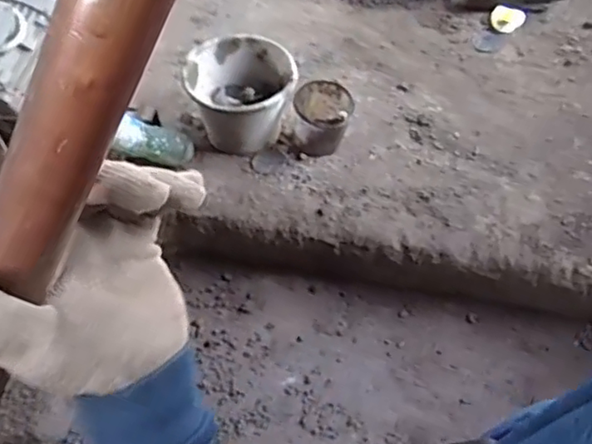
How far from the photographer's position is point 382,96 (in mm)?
1576

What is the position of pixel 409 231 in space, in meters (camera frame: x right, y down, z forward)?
(0.248, 0.021, 1.323)

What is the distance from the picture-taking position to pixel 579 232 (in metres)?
1.29

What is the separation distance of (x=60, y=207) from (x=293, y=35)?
159.8 cm

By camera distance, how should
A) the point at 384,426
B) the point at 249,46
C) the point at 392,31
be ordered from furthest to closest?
the point at 392,31 → the point at 249,46 → the point at 384,426

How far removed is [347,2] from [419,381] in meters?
1.11

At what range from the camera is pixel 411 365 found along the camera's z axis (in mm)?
1339

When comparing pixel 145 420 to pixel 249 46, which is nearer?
pixel 145 420

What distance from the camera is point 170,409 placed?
1.136 feet

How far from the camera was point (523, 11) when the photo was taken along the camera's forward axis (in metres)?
1.69

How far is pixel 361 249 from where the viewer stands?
4.412 feet

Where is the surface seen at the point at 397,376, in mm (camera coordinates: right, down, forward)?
(224, 339, 1333)

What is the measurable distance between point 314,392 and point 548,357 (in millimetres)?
527

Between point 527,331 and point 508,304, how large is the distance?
0.239 ft

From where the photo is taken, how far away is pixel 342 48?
5.563 ft

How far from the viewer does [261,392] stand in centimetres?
133.6

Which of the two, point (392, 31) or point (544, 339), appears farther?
point (392, 31)

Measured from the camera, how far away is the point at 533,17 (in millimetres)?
1690

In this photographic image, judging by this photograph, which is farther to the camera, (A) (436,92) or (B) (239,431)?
(A) (436,92)

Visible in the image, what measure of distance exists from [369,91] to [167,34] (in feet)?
1.91

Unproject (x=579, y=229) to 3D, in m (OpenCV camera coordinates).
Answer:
(0.613, 0.015, 1.296)

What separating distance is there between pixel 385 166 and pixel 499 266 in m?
0.35

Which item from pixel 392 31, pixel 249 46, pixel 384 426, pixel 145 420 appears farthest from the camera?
pixel 392 31
